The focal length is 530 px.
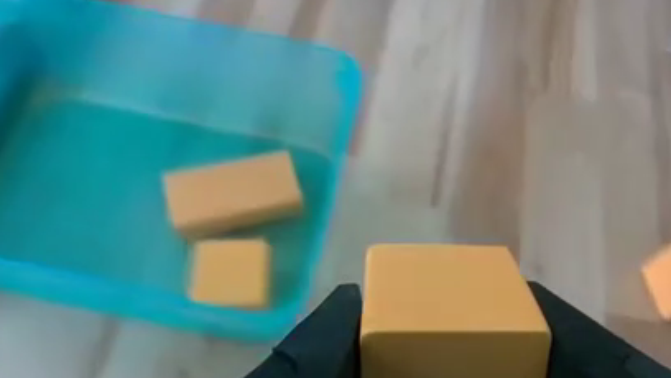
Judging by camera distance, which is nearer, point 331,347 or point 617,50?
point 331,347

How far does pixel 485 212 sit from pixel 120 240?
18.2 cm

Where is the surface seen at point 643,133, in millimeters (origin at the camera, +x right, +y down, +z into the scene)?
(185, -34, 304)

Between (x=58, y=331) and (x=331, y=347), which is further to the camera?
(x=58, y=331)

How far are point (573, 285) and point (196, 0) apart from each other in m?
0.280

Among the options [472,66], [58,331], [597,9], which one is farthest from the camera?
[597,9]

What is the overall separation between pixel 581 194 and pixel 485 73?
0.097 metres

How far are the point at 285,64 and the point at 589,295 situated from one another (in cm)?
18.6

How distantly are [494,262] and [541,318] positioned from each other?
0.021 meters

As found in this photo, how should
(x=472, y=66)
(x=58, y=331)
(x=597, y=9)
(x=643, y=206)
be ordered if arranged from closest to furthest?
(x=58, y=331), (x=643, y=206), (x=472, y=66), (x=597, y=9)

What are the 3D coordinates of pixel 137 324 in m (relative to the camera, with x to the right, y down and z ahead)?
(-0.088, 0.061, 0.244)

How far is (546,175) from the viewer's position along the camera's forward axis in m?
0.288

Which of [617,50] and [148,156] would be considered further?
[617,50]

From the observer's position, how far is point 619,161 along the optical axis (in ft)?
0.961

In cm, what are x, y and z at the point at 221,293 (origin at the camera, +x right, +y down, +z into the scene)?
(-4.6, 4.3, 22.3)

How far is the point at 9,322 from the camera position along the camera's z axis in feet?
0.802

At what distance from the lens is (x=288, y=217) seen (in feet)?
0.892

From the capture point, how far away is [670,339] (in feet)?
0.786

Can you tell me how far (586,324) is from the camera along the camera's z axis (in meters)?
0.082

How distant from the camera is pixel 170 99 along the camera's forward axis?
0.298m

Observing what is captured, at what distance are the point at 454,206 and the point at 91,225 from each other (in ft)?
0.592

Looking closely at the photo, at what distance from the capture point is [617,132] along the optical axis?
0.304 m

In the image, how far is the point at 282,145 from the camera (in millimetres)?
295
